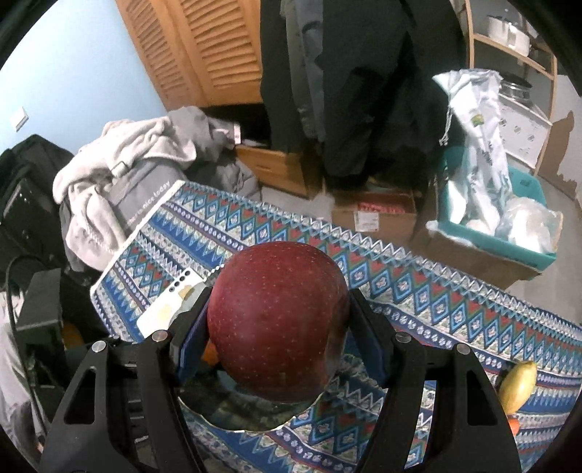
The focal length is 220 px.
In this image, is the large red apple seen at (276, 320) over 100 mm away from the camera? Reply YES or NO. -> NO
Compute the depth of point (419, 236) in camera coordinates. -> about 529 mm
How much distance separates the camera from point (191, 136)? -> about 659 mm
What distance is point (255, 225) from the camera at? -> about 407 mm
